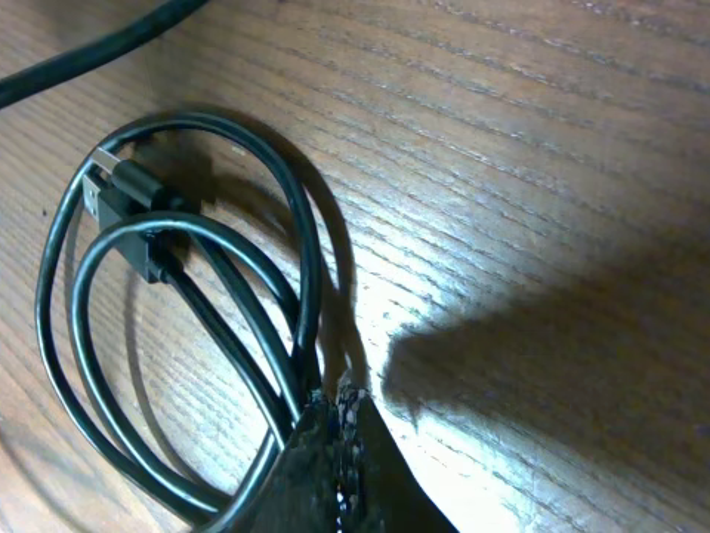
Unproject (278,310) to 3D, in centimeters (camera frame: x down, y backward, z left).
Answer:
(1.1, -11.5, 1.8)

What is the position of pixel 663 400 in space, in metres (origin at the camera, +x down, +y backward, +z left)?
(0.023, -0.086, -0.054)

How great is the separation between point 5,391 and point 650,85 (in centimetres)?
22.6

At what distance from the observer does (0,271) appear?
0.170m

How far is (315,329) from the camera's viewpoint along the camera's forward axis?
0.351 ft

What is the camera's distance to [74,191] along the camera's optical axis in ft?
0.458

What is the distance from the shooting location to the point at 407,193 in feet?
0.331

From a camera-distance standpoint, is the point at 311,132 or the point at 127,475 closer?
the point at 311,132

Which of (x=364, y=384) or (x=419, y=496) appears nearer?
(x=419, y=496)

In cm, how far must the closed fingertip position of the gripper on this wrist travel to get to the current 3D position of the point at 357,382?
2.0

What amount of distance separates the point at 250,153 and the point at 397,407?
69mm

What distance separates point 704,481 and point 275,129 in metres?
0.108

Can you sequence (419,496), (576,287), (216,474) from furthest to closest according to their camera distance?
(216,474), (576,287), (419,496)

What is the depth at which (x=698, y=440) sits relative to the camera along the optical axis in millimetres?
85

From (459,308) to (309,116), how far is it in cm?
5.3

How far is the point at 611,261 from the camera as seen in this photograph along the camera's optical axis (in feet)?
0.284

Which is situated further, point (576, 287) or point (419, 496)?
point (576, 287)

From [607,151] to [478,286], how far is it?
0.033 m

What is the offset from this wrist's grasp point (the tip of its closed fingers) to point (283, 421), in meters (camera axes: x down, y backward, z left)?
(-0.001, -0.010, 0.010)

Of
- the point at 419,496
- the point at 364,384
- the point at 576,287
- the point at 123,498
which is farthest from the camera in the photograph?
the point at 123,498

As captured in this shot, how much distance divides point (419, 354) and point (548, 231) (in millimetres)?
36

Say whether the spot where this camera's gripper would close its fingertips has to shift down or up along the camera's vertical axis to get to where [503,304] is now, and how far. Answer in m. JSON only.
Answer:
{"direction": "up", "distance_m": 0.027}

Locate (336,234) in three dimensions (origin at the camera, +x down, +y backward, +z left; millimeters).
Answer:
(-7, -109, 4)

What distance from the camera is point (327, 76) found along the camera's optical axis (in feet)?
0.342

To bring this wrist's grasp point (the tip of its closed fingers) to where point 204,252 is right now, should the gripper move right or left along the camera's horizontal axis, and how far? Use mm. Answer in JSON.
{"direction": "left", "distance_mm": 31}

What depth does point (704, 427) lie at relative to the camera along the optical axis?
3.32 inches

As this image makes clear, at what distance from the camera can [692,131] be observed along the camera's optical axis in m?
0.079
